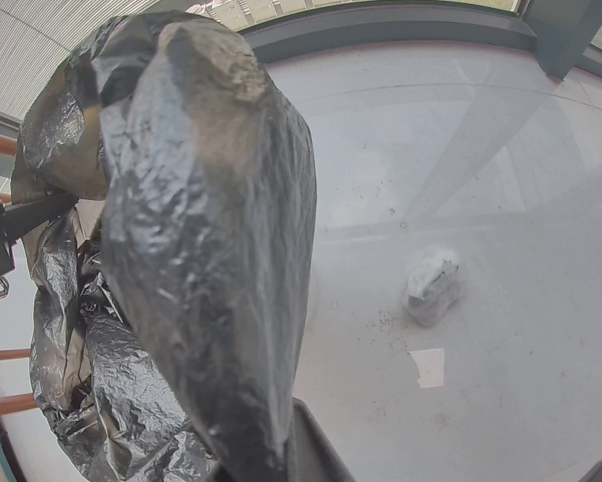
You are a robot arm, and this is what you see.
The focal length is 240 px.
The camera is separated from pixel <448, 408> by 28.2cm.
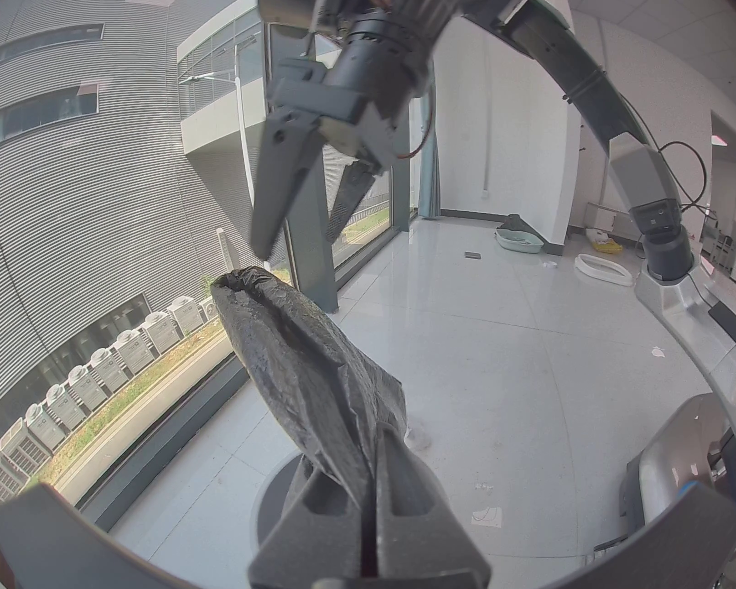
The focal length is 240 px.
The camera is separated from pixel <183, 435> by 45.1cm.
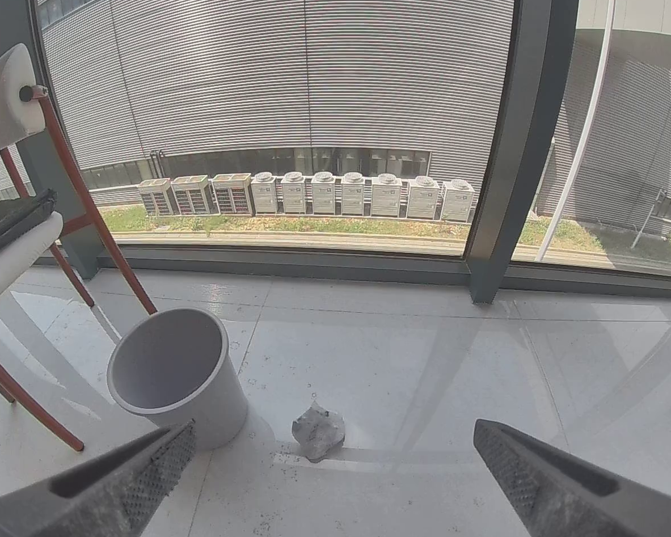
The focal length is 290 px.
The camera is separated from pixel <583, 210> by 80.9cm.
